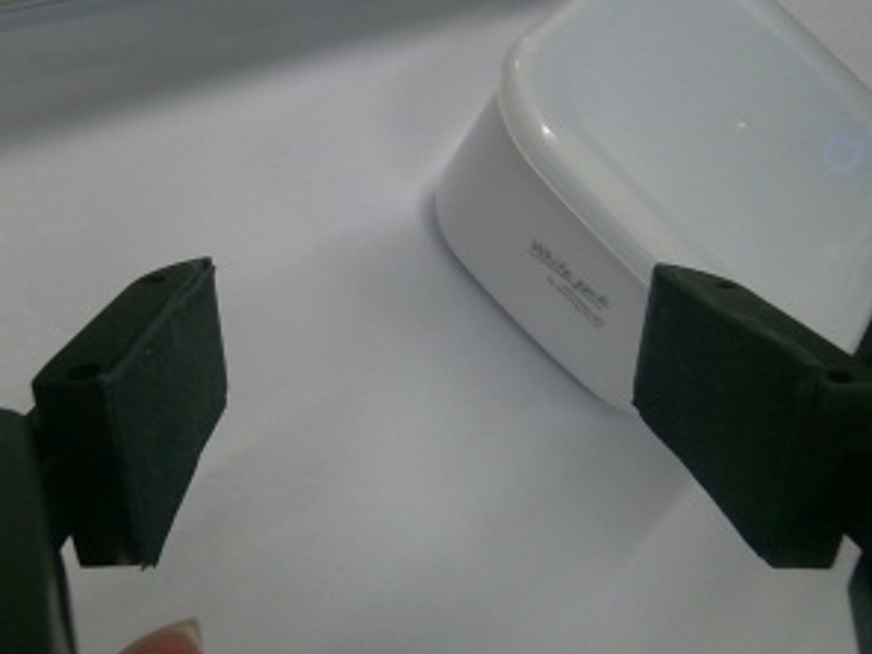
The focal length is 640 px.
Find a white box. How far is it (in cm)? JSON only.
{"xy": [681, 139], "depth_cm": 16.5}
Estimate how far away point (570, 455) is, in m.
0.192
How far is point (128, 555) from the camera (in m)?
0.078
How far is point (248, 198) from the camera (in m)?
0.190
